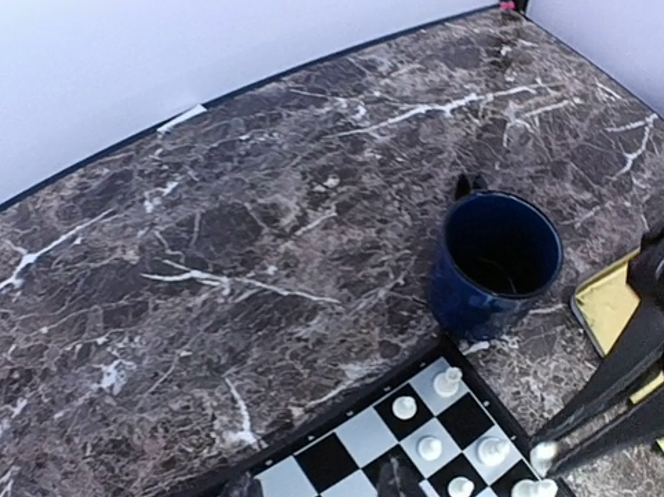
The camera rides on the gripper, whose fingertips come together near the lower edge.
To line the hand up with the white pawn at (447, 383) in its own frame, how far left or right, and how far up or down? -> right 93 mm, down 133 mm
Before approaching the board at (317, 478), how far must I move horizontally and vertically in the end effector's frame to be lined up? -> right 1 mm, down 172 mm
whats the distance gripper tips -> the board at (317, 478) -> approx. 218 mm
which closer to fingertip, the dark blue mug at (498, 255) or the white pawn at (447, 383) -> the white pawn
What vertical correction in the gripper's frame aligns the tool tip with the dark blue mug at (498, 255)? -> down 76 mm
